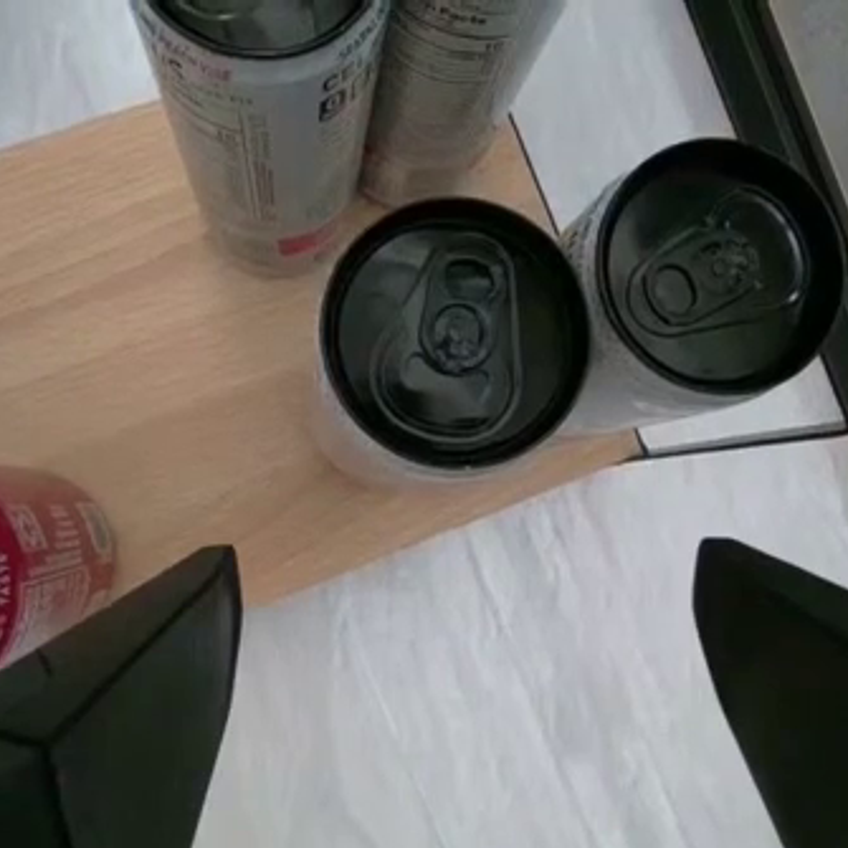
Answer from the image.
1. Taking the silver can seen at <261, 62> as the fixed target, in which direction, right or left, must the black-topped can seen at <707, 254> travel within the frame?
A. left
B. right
A
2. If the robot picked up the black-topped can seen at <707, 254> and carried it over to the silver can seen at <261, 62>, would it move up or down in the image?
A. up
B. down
A
